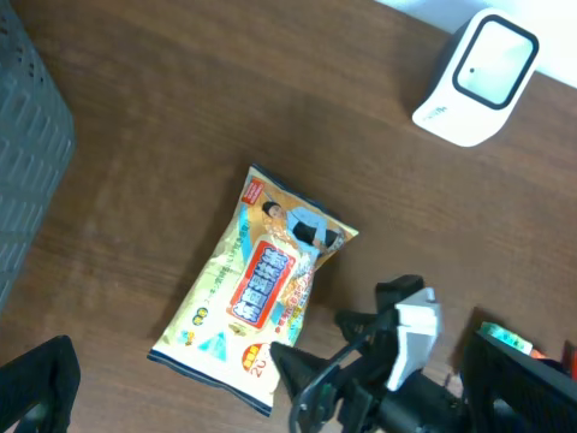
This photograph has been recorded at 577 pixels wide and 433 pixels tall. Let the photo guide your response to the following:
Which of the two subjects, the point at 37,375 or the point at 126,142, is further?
the point at 126,142

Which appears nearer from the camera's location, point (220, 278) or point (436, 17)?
point (220, 278)

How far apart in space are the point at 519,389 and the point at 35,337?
0.44 metres

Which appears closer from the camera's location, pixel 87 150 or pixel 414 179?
pixel 87 150

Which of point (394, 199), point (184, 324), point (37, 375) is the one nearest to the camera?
point (37, 375)

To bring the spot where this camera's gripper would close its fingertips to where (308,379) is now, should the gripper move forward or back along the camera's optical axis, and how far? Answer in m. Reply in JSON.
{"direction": "forward", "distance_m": 0.207}

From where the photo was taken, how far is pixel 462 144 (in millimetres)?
498

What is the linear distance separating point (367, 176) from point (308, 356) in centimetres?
23.5

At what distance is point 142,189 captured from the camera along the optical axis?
418 mm

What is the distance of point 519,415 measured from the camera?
3.07 inches

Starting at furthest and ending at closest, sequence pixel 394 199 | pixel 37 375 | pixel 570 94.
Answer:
pixel 570 94, pixel 394 199, pixel 37 375

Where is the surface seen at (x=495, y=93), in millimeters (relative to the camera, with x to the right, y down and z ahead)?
(229, -137, 440)

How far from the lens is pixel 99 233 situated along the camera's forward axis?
1.327 ft

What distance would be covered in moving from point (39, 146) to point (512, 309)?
0.55 metres

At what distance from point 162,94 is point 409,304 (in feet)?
1.11

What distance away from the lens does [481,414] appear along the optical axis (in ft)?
0.29

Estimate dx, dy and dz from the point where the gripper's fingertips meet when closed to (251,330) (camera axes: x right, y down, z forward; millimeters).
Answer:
(-33, 82, 302)

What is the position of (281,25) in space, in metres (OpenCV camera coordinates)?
(-0.008, -0.231, 0.472)

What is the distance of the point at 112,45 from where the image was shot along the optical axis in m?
0.43

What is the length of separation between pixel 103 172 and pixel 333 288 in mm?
284

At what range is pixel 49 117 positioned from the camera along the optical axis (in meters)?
0.31

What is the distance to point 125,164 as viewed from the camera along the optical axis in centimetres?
41.7

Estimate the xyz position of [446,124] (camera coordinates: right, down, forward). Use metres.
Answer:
(0.187, -0.109, 0.470)

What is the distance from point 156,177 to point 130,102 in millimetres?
89

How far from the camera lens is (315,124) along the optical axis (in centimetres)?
46.7

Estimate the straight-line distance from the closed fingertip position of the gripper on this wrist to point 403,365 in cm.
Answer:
23.8

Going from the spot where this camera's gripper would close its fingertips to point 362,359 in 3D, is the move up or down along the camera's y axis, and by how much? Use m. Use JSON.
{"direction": "down", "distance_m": 0.079}
